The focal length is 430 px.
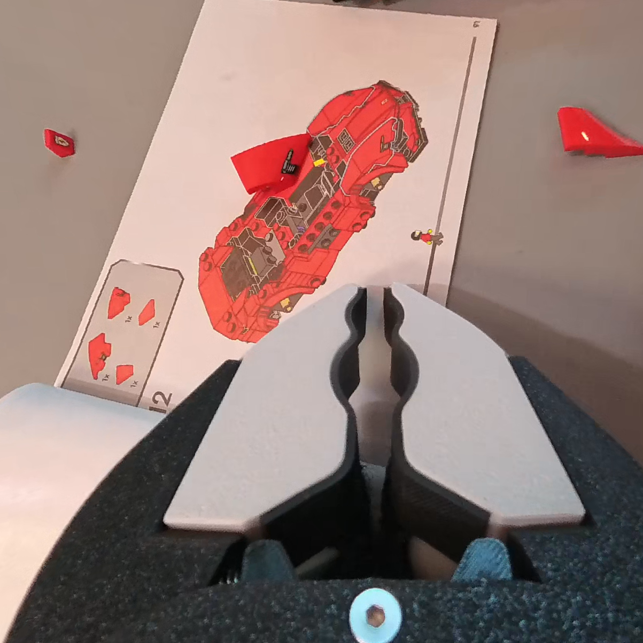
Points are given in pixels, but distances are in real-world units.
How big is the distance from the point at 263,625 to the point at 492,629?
26 mm

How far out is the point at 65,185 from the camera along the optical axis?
187mm

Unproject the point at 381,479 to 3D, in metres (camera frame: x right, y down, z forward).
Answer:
(0.020, 0.048, 0.130)

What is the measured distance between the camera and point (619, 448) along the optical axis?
0.222ft

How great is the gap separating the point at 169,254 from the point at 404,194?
9.0 centimetres

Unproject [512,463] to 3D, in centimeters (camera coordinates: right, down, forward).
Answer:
(3.2, 2.4, 6.8)

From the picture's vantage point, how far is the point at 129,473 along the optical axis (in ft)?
0.251

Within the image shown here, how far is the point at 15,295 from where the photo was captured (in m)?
0.177

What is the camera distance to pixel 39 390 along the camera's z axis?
0.507ft

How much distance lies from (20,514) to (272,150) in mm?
139

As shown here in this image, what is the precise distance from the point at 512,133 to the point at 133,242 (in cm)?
14.9

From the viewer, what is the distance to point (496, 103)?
0.518ft

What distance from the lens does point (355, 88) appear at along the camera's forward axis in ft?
0.563

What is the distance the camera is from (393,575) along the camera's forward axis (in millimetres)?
123

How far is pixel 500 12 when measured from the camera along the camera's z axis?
0.168 meters

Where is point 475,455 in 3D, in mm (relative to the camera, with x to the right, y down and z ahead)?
(27, 23, 70)
